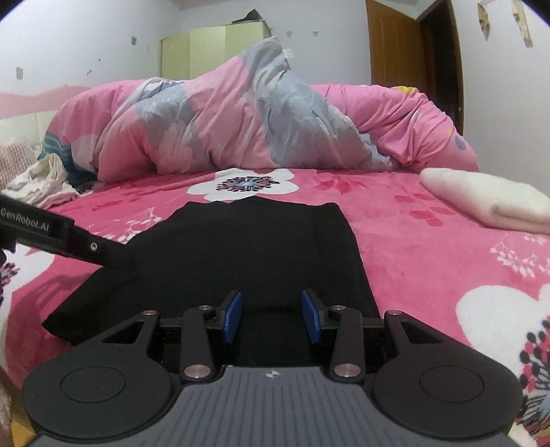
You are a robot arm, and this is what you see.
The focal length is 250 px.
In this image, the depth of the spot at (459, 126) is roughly 148.8 centimetres.
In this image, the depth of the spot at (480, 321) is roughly 12.9 centimetres.
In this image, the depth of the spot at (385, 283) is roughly 18.6 centimetres.
